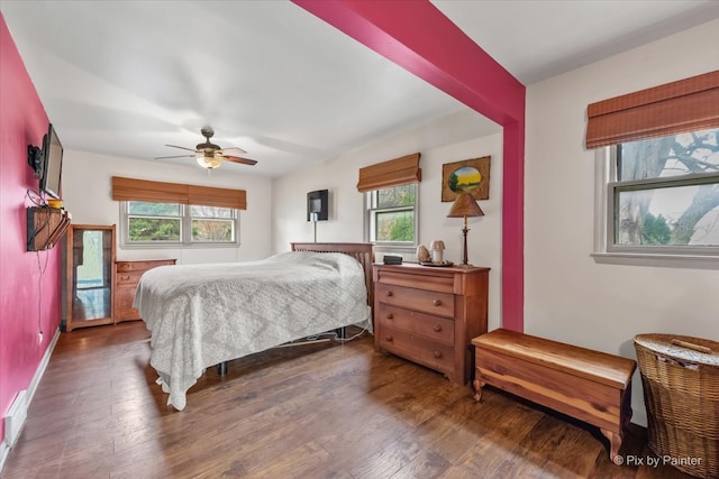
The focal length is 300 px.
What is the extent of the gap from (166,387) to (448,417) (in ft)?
6.40

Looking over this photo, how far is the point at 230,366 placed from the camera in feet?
8.97

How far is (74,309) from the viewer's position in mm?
3830

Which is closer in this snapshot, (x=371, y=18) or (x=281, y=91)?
(x=371, y=18)

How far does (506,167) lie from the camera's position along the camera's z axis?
2.41m

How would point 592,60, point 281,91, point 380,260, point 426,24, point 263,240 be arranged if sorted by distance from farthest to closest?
point 263,240
point 380,260
point 281,91
point 592,60
point 426,24

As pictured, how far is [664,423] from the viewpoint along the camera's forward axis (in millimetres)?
1531

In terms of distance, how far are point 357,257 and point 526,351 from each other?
2.25 meters

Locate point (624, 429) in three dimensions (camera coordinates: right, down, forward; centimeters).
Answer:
(148, 106, 168)

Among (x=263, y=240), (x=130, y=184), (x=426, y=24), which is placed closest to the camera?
(x=426, y=24)

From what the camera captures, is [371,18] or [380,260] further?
[380,260]

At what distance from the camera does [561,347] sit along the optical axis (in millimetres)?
1993

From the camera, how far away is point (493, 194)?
8.55ft

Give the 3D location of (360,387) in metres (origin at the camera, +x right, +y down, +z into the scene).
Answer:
(0.00, 1.15, 2.32)

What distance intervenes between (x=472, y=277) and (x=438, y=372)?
0.89 m

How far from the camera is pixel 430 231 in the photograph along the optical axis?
314 cm

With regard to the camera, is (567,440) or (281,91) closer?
(567,440)

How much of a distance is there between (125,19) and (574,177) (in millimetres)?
2944

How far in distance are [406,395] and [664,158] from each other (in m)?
2.28

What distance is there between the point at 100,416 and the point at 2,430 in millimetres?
425

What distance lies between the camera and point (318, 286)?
309 cm

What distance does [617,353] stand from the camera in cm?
196

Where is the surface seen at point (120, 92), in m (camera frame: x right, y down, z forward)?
(-1.94, -1.19, 2.43)
